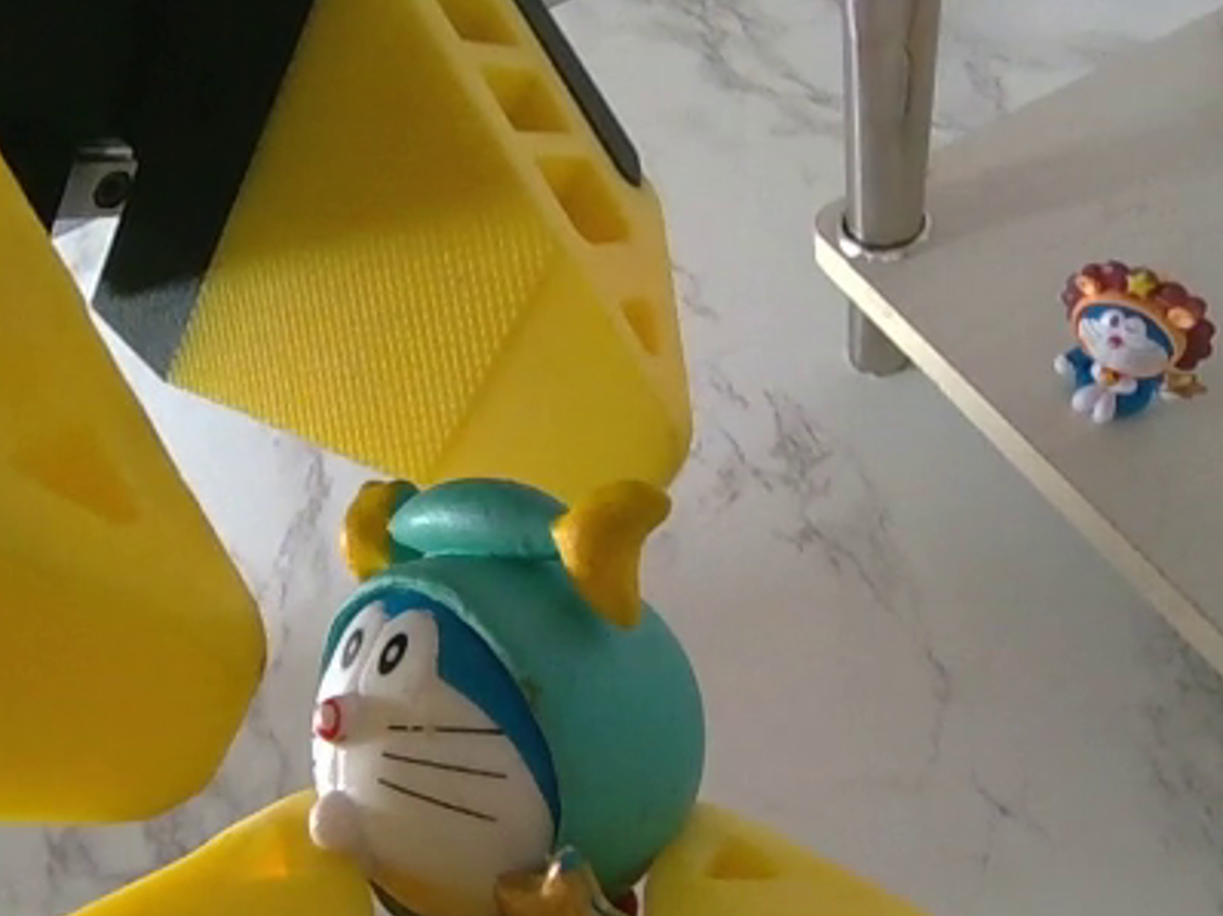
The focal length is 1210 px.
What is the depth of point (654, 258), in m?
0.119
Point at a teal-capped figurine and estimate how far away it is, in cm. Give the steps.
Position in the image: (510, 712)
Edges: (314, 807), (685, 815)
Apparent span = √((685 − 314)² + (815 − 807)²) = 371 px
Actual span ≈ 2.5 cm
Distance from the camera = focal length × actual span / apparent span = 1210 × 2.5 / 371 = 8.2 cm
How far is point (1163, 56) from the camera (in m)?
0.423
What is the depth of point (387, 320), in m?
0.122
